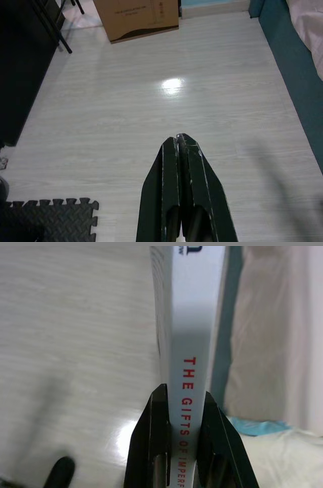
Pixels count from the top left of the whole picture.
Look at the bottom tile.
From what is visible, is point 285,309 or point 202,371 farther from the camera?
point 285,309

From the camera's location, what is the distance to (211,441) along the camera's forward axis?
66mm

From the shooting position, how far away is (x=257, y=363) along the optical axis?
0.437 meters

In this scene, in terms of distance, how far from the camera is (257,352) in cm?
44.6

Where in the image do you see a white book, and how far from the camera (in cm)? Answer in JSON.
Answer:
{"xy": [194, 341], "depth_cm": 5.8}

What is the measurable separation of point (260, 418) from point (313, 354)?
0.144 metres

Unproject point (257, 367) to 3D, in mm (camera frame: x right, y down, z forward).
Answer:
(205, 1, 437)

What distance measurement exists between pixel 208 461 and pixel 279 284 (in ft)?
1.531

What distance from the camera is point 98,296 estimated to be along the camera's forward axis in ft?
2.817

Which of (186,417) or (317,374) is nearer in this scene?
(186,417)

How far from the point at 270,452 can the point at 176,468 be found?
261 millimetres

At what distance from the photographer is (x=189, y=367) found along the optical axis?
61 millimetres

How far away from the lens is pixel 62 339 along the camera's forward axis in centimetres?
81.9

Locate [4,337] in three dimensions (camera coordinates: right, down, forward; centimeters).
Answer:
(-63.0, -11.7, 81.6)

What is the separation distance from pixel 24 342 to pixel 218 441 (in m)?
0.946

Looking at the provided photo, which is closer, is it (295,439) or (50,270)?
(295,439)

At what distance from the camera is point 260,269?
504mm

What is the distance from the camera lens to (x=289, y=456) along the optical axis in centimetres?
27.9
